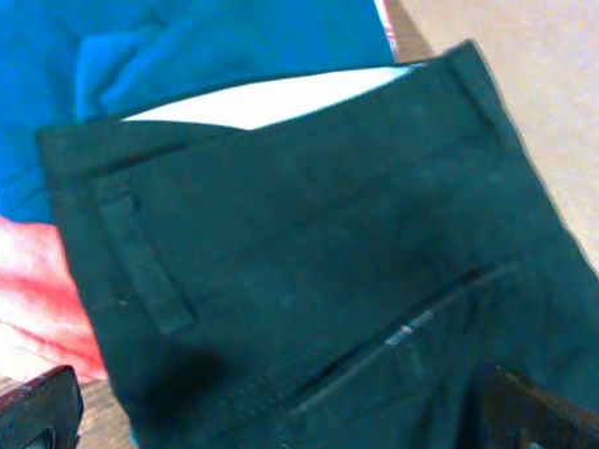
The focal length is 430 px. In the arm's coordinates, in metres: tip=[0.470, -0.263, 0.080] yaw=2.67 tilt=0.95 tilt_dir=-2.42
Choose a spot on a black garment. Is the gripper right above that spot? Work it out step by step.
Black garment: pixel (326, 260)
Going straight down, the gripper lands at: (221, 400)
Offset right in the picture ≈ 0.034 m
Offset up in the picture ≈ 0.050 m
Picture right, in the arm's axes = (cos(yaw), sin(yaw)) = (cos(2.67), sin(2.67)) = (-0.891, 0.454)
Picture up, in the arm's axes = (-sin(yaw), cos(yaw)) = (-0.454, -0.891)
Move = offset right · picture right + offset up · picture up = 0.034 · (-0.891, 0.454) + 0.050 · (-0.454, -0.891) = (-0.053, -0.029) m
New position = tip + move = (0.470, -0.263) + (-0.053, -0.029) = (0.417, -0.292) m
Distance to move = √((-0.053)² + (-0.029)²) = 0.060 m
Lined up (within 0.02 m)? 0.060 ≥ 0.02, so no
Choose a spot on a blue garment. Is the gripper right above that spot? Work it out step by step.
Blue garment: pixel (1, 67)
Going straight down, the gripper lands at: (221, 400)
Offset right in the picture ≈ -0.087 m
Offset up in the picture ≈ 0.106 m
Picture right, in the arm's axes = (cos(yaw), sin(yaw)) = (cos(2.67), sin(2.67)) = (-0.891, 0.454)
Picture up, in the arm's axes = (-sin(yaw), cos(yaw)) = (-0.454, -0.891)
Move = offset right · picture right + offset up · picture up = -0.087 · (-0.891, 0.454) + 0.106 · (-0.454, -0.891) = (0.029, -0.134) m
New position = tip + move = (0.470, -0.263) + (0.029, -0.134) = (0.499, -0.397) m
Distance to move = √(0.029² + (-0.134)²) = 0.137 m
Lined up (within 0.02 m)? 0.137 ≥ 0.02, so no
